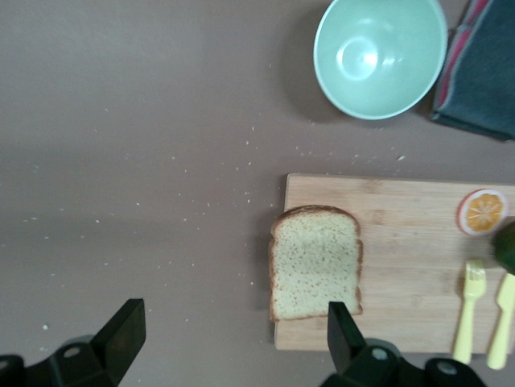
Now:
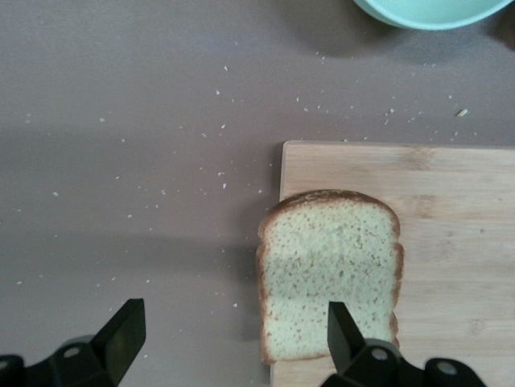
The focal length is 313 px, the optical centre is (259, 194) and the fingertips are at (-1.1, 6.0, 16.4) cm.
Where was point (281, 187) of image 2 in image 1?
[285, 203]
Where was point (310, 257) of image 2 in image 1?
[303, 248]
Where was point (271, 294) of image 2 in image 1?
[278, 272]
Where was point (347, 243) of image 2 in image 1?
[327, 239]
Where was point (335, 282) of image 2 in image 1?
[319, 265]
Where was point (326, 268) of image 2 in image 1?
[313, 255]
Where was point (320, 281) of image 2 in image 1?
[310, 264]
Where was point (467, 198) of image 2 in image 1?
[405, 212]
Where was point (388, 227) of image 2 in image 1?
[352, 229]
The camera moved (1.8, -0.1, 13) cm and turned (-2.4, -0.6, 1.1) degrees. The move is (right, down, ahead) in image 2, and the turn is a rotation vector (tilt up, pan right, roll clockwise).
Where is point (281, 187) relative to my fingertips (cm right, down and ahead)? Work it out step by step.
Match in image 1: (285, 203)
Lens distortion: small
Corrected for the turn = (285, 203) rotated by (2.4, 0.6, -1.1) degrees = (288, 189)
Parallax in x = 288 - 281 = 7 px, too small to triangulate
Depth by eye ~ 23.2 cm
Right of the camera = (x - centre x) * depth / focal length = (281 - 259) * 23.2 / 313 = 1.6 cm
Down from the camera = (y - centre y) * depth / focal length = (187 - 194) * 23.2 / 313 = -0.5 cm
From the fingertips = (right, down, depth) - fingertips = (1.6, -0.5, 23.2) - (-1.1, 6.0, 16.4) = (2.7, -6.5, 6.8) cm
Is that point where the fingertips would close? no
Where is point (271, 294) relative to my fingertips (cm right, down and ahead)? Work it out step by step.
Match in image 1: (278, 272)
Lens distortion: small
Corrected for the turn = (278, 272) rotated by (2.4, 0.6, -1.1) degrees = (282, 258)
Parallax in y = 258 - 294 = -36 px
Pixels from centre = 258 - 194 = 64 px
Depth = (focal length * move down - pixels from centre * move ahead) / parallax = (313 * (-0.1) - 64 * 13) / (-36) = (-31.3 - 832) / (-36) = -863.3 / (-36) = 24.0 cm
Right of the camera = (x - centre x) * depth / focal length = (271 - 259) * 24.0 / 313 = 0.9 cm
Down from the camera = (y - centre y) * depth / focal length = (294 - 194) * 24.0 / 313 = 7.7 cm
From the fingertips = (right, down, depth) - fingertips = (0.9, 7.7, 24.0) - (-1.1, 6.0, 16.4) = (2.0, 1.7, 7.6) cm
Is that point where the fingertips would close? no
